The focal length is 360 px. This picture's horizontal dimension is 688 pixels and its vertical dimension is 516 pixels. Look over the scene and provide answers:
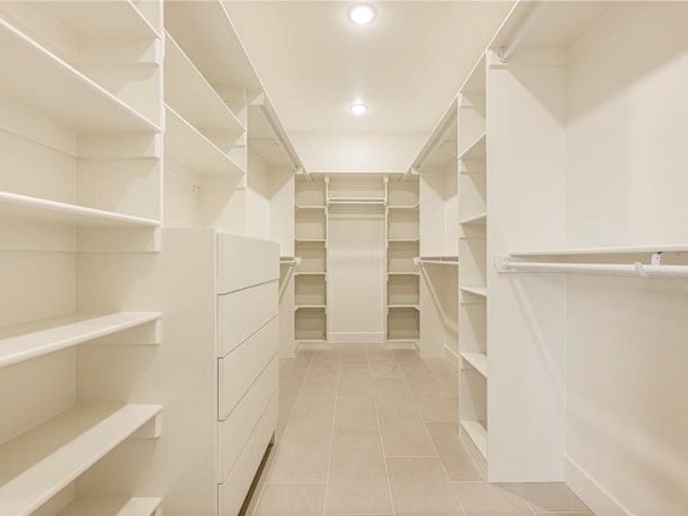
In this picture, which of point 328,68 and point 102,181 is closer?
point 102,181

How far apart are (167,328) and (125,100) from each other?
33.4 inches

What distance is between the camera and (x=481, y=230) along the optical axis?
7.30 ft

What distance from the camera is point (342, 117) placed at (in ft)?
13.2

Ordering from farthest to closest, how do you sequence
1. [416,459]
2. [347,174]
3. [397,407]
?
[347,174]
[397,407]
[416,459]

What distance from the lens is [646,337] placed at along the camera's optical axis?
1292 mm

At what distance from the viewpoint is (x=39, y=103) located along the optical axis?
1155 millimetres

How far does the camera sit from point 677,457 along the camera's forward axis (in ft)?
3.85

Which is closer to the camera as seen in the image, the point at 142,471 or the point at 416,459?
the point at 142,471

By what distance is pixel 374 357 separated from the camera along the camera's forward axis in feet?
13.4

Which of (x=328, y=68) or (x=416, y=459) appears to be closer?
(x=416, y=459)

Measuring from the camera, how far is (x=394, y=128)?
431 cm

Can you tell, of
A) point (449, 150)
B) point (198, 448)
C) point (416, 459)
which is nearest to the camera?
point (198, 448)

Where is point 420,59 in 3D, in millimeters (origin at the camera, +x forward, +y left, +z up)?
(2811, -609, 1576)

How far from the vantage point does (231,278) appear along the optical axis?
144 centimetres

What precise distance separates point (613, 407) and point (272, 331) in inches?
66.9

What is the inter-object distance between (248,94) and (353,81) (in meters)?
1.13

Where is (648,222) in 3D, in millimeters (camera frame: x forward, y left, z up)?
(1281, -1130, 130)

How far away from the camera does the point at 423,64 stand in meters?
2.88

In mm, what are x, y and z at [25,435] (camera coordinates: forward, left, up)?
(1141, 987, -553)

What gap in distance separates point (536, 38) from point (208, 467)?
2322 millimetres

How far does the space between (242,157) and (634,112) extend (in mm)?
2056

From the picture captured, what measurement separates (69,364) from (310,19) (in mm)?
2362
